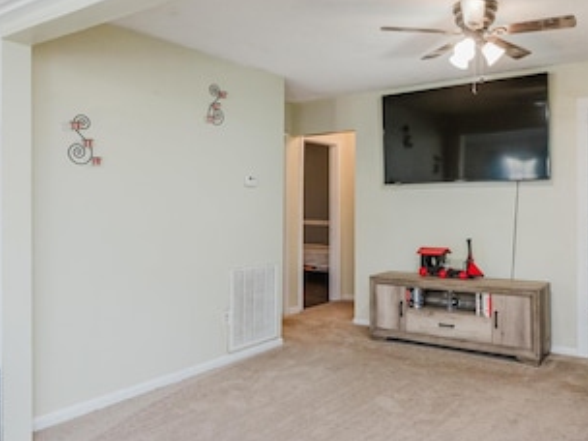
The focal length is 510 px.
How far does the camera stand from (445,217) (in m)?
4.71

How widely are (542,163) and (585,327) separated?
1392 mm

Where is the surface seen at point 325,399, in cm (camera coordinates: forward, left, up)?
(327, -23, -115)

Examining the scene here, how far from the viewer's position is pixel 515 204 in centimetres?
427

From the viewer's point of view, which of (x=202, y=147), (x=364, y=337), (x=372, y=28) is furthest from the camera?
(x=364, y=337)

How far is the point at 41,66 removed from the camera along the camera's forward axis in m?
3.14

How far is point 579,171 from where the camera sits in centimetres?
392

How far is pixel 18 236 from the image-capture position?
2.85 metres

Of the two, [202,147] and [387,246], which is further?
[387,246]

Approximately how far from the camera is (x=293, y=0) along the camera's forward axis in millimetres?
2909

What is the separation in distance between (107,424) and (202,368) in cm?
94

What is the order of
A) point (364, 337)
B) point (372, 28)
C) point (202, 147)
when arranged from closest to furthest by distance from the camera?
point (372, 28)
point (202, 147)
point (364, 337)

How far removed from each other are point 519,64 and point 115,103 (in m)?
3.04

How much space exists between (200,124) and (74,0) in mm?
1571

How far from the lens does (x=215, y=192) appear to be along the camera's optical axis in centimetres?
409

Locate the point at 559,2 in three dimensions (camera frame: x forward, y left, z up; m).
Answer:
(2.76, -1.52, 1.23)

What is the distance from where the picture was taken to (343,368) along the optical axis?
153 inches

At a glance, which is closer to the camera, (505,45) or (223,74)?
(505,45)

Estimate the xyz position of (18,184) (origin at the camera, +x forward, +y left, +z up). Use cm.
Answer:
(285, 136, 17)

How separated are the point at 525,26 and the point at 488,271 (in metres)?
2.46

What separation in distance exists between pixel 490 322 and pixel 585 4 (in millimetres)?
2403

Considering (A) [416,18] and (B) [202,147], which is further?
(B) [202,147]

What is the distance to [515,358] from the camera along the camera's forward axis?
12.8 feet
